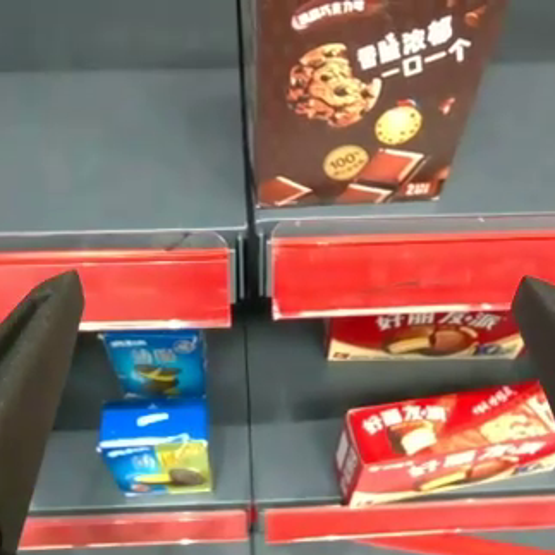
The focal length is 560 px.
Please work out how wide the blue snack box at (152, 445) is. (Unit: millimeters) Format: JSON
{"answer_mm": 95}
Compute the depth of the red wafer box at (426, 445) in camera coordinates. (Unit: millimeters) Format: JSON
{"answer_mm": 500}
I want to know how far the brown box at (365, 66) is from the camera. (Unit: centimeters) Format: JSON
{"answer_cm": 20.6}
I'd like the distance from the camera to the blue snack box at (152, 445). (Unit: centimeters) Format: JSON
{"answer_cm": 49.1}
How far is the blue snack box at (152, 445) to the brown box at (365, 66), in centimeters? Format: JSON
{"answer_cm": 37.8}
